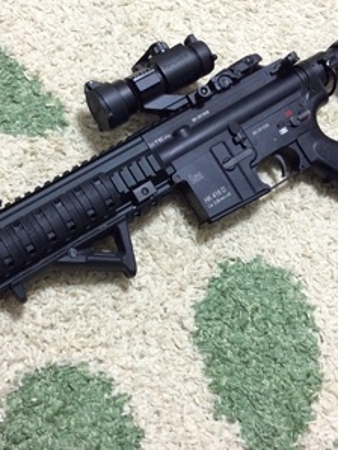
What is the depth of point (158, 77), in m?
0.639
